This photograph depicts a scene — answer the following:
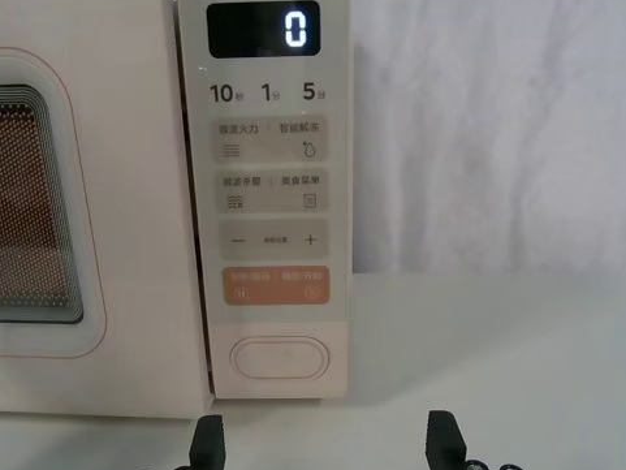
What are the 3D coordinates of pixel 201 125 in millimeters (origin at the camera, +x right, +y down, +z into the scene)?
(-55, -54, 253)

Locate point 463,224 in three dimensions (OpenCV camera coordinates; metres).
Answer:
(0.172, -0.011, 0.592)

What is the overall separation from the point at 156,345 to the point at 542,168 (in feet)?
1.517

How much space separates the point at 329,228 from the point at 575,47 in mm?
418

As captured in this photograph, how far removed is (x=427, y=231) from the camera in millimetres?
596

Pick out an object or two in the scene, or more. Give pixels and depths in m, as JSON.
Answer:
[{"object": "cream pill-shaped button", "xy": [280, 361], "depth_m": 0.294}, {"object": "display", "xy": [263, 30], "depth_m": 0.240}, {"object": "orange key", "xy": [277, 284], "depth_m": 0.279}]

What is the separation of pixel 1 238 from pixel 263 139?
0.156 meters

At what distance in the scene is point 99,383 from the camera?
30.2 cm

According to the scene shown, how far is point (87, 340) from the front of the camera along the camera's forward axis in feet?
0.960

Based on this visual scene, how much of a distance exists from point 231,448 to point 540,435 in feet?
0.587

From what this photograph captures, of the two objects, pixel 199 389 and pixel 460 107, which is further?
pixel 460 107

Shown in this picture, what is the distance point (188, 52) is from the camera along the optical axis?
0.796 feet

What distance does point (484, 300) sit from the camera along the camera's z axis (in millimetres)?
466

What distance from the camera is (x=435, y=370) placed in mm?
358

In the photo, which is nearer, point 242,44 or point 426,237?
point 242,44

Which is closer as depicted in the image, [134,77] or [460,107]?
[134,77]

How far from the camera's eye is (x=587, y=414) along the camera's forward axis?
31.2cm

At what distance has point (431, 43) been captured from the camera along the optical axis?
1.771ft
